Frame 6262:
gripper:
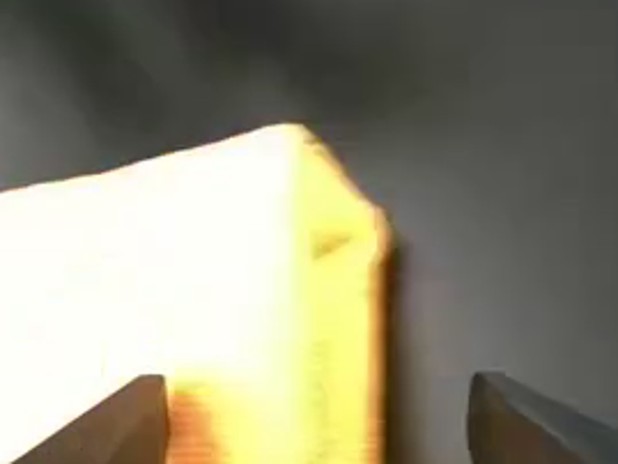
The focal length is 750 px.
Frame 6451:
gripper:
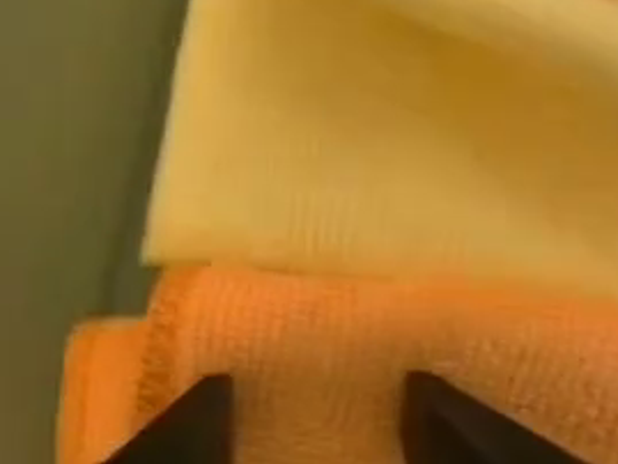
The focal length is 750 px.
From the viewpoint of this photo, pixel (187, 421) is 8.5 centimetres away.
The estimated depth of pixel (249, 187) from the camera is 11.3 centimetres.
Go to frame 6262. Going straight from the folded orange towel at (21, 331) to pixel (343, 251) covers 6.2 centimetres.
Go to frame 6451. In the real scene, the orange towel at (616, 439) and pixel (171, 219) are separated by 7.1 centimetres, point to point.
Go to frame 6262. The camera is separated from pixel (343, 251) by 12.9 centimetres.
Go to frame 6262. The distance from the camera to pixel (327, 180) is 13.0 centimetres.
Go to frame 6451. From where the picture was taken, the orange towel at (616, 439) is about 10.3 centimetres away.
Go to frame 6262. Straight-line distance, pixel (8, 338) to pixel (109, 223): 2.9 centimetres.
